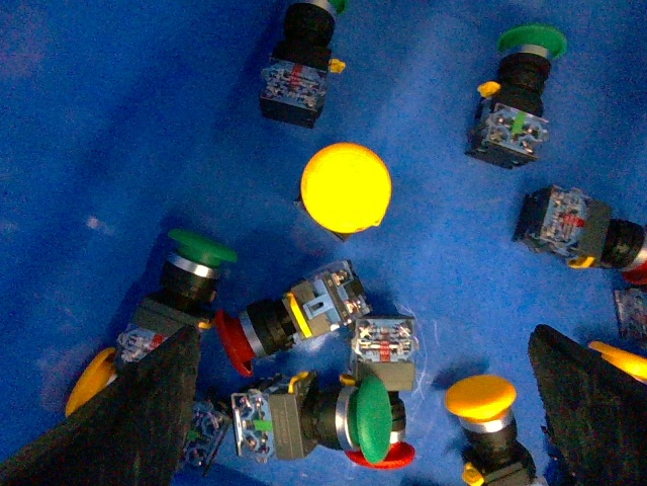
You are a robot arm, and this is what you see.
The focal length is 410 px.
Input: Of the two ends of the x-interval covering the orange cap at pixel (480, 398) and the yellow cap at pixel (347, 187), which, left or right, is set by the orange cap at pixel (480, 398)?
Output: right
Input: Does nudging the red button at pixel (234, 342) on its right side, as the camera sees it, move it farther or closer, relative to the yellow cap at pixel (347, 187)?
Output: farther
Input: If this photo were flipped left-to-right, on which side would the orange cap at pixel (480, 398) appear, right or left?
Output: left
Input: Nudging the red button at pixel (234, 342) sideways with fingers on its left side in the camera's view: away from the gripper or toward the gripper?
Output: toward the gripper
